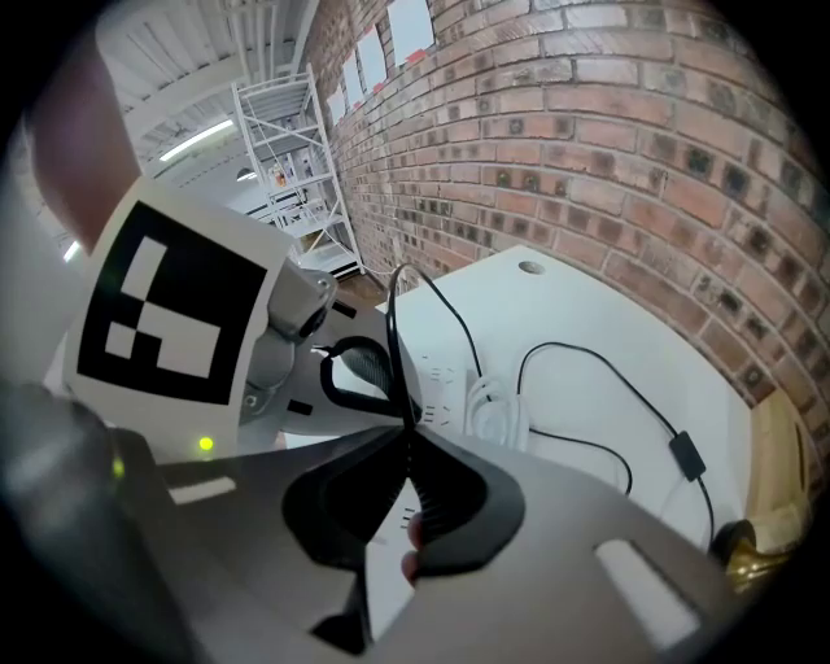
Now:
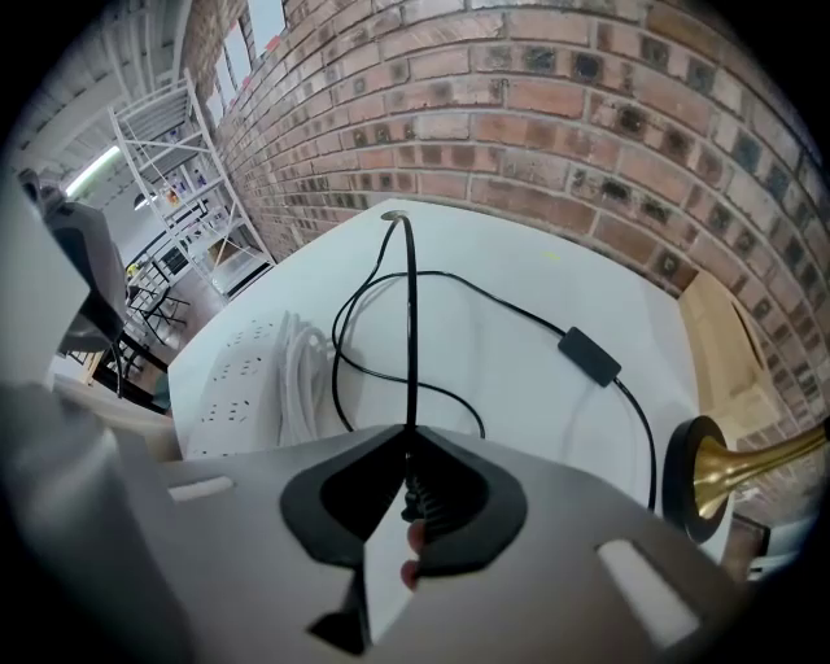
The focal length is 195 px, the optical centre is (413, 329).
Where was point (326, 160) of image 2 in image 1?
[457, 187]
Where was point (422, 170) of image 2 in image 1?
[563, 229]
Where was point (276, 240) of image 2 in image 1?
[372, 246]
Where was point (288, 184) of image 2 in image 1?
[404, 199]
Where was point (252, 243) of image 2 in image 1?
[344, 240]
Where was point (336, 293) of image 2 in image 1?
[496, 346]
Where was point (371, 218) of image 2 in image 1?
[508, 264]
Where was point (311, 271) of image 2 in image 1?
[461, 310]
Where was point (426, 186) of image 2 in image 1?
[562, 245]
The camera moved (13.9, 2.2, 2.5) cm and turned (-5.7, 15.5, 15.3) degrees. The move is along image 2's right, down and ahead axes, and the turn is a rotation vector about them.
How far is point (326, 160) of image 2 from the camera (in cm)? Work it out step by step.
In image 1: (457, 187)
Lens distortion: too large to triangulate
Depth ~ 46.0 cm
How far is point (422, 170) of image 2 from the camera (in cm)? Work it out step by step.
In image 1: (563, 229)
Lens distortion: too large to triangulate
Depth ~ 35.6 cm
